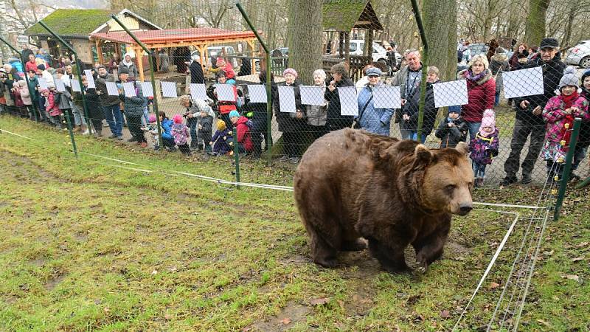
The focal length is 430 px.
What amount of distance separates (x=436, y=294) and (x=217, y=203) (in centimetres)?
442

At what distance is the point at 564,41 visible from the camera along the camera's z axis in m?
13.0

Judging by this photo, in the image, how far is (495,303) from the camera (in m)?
3.94

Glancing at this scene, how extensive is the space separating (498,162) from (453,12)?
4280 mm

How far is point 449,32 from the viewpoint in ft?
36.4

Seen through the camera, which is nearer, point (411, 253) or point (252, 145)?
point (411, 253)

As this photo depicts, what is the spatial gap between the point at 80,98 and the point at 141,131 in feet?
10.5

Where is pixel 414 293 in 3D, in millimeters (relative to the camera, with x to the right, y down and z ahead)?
(1190, 1271, 4254)

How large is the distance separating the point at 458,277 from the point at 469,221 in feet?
5.37

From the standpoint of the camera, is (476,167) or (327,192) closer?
(327,192)

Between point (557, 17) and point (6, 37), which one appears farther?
point (6, 37)

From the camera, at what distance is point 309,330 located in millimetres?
3818

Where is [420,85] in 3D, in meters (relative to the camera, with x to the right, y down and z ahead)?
(2.18, -1.41, 7.41)

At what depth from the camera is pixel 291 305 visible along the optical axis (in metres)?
4.23

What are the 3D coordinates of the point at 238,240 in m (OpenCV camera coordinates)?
(-0.79, 1.04, 5.97)

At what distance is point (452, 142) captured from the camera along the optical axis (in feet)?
24.0

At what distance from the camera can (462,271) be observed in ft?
15.2

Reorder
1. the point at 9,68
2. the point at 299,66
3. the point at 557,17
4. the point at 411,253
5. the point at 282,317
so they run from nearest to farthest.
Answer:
the point at 282,317
the point at 411,253
the point at 299,66
the point at 557,17
the point at 9,68

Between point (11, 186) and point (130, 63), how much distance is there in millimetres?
6921

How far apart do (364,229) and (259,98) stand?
5.12m

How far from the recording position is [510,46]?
18906mm

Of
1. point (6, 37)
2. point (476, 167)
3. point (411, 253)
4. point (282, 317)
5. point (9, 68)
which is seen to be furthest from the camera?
point (6, 37)

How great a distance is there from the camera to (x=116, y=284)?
16.4 feet
